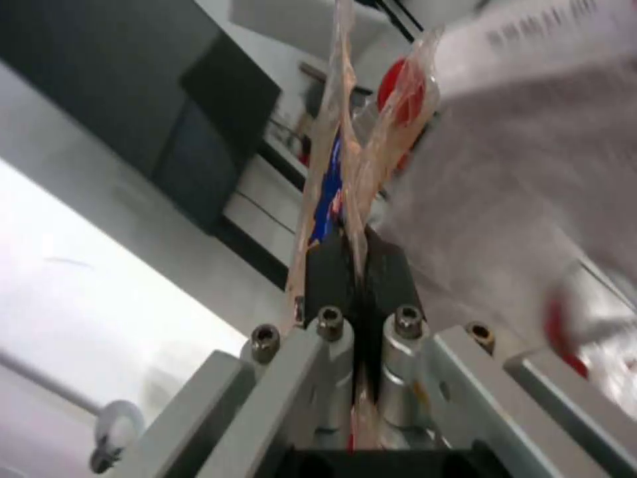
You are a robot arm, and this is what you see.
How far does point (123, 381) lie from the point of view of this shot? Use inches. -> 39.6
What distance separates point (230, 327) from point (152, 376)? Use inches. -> 12.3
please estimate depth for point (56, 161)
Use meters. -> 0.815
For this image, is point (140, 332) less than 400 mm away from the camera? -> No
